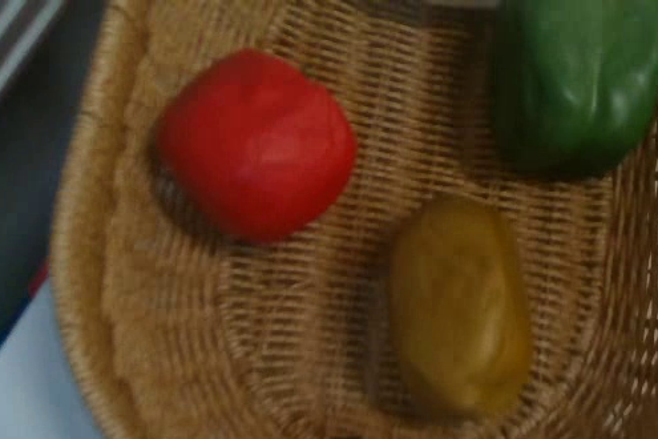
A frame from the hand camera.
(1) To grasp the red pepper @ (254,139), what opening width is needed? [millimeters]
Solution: 72 millimeters.
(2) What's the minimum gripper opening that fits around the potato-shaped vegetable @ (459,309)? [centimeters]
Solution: 5.3 centimeters.
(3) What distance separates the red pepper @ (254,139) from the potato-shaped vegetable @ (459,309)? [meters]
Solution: 0.103 meters.
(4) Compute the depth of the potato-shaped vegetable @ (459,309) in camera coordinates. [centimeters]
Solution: 29.8 centimeters.
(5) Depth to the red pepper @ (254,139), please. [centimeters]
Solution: 31.0 centimeters.
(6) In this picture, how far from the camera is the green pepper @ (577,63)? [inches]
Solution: 12.6 inches.
